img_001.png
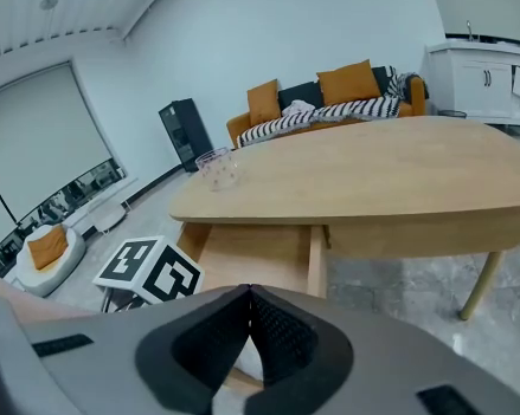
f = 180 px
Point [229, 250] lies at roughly 16.1 inches from the camera.
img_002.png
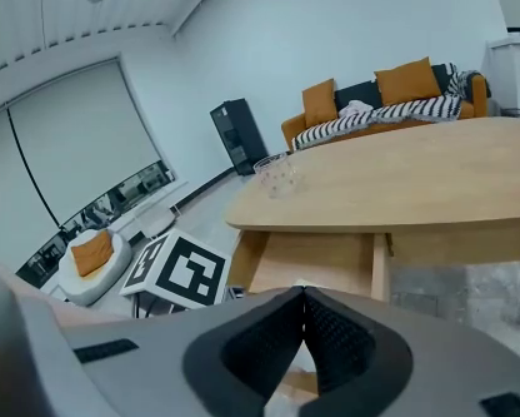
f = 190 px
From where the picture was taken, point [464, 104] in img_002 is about 25.2 inches away.
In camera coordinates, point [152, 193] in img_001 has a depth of 96.9 inches.
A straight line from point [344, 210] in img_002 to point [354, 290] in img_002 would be 5.6 inches long.
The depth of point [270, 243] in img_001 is 14.8 inches.
